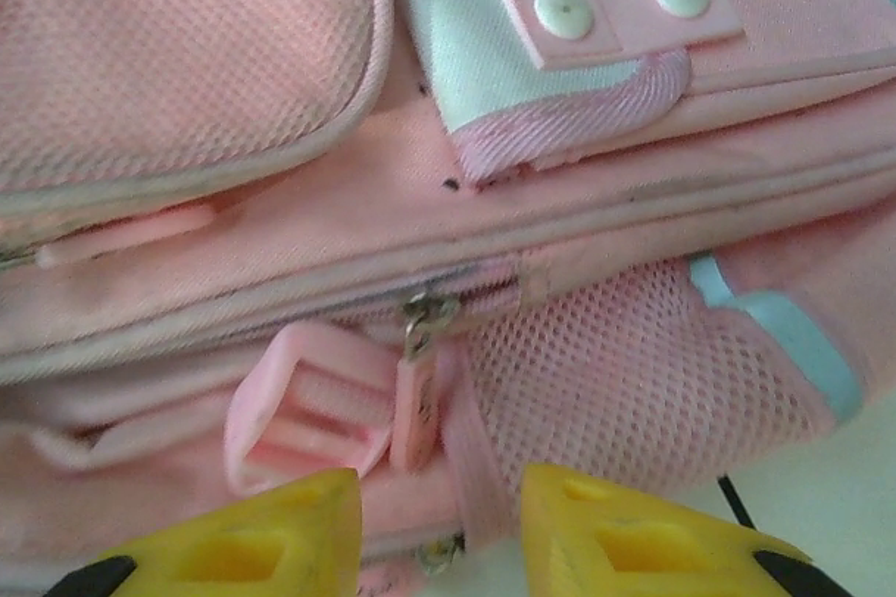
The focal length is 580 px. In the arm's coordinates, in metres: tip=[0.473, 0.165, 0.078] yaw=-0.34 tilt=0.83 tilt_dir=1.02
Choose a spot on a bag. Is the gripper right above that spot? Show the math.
Bag: at (643, 316)
Going straight down, the gripper lands at: (406, 495)
Error right in the picture ~ 0.057 m
Error up in the picture ~ 0.039 m
Picture right, in the arm's axes = (cos(yaw), sin(yaw)) = (cos(-0.34), sin(-0.34)) = (0.943, -0.333)
Picture up, in the arm's axes = (-sin(yaw), cos(yaw)) = (0.333, 0.943)
Move = error right * picture right + error up * picture up = 0.057 * (0.943, -0.333) + 0.039 * (0.333, 0.943) = (0.067, 0.018) m
New position = tip + move = (0.473, 0.165) + (0.067, 0.018) = (0.540, 0.183) m
Length of the move = sqrt(0.067**2 + 0.018**2) = 0.069 m
Lined up (within 0.02 m)? 0.069 >= 0.02, so no
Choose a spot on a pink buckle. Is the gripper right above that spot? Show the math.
Pink buckle: at (637, 22)
Going straight down, the gripper lands at: (406, 495)
Error right in the picture ~ 0.050 m
Error up in the picture ~ 0.104 m
Picture right, in the arm's axes = (cos(yaw), sin(yaw)) = (cos(-0.34), sin(-0.34)) = (0.943, -0.333)
Picture up, in the arm's axes = (-sin(yaw), cos(yaw)) = (0.333, 0.943)
Move = error right * picture right + error up * picture up = 0.050 * (0.943, -0.333) + 0.104 * (0.333, 0.943) = (0.082, 0.081) m
New position = tip + move = (0.473, 0.165) + (0.082, 0.081) = (0.555, 0.246) m
Length of the move = sqrt(0.082**2 + 0.081**2) = 0.115 m
Lined up (within 0.02 m)? 0.115 >= 0.02, so no
